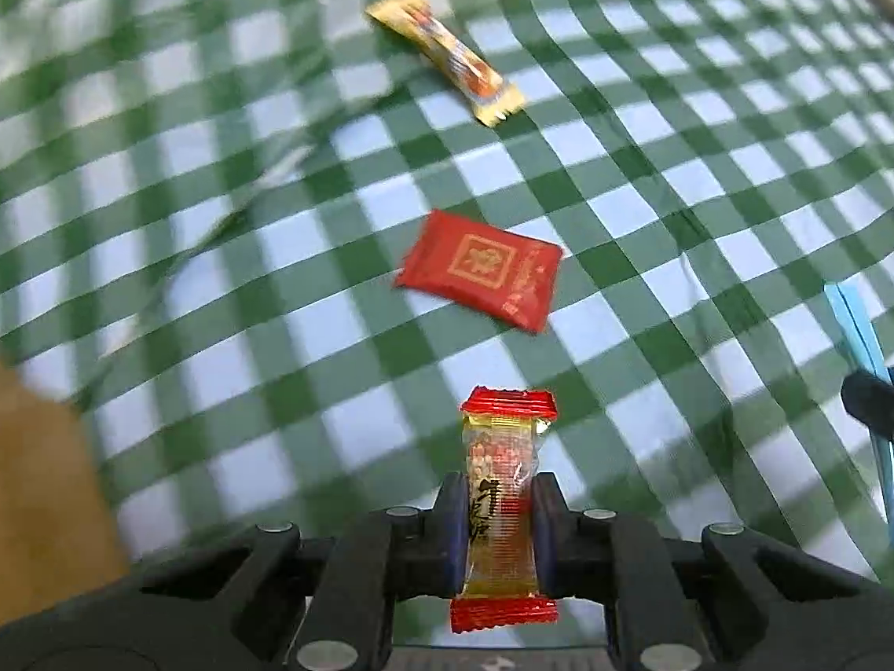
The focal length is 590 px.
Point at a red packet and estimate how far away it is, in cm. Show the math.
Position in the image: (481, 269)
Edges: (412, 245), (555, 292)
Span in the image = sqrt((555 - 412)**2 + (292 - 245)**2) = 151 px
Physical span ~ 7.8 cm
Depth = focal length * physical span / span in the image = 590 * 7.8 / 151 = 30.5 cm
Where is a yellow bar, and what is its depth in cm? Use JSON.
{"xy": [445, 56], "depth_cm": 33.5}
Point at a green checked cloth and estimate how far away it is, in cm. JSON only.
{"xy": [716, 151], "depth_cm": 35.3}
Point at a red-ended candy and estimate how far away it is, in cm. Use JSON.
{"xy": [506, 512], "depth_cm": 14.3}
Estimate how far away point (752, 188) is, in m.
0.341
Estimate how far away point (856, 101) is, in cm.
39.9
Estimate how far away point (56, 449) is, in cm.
21.4
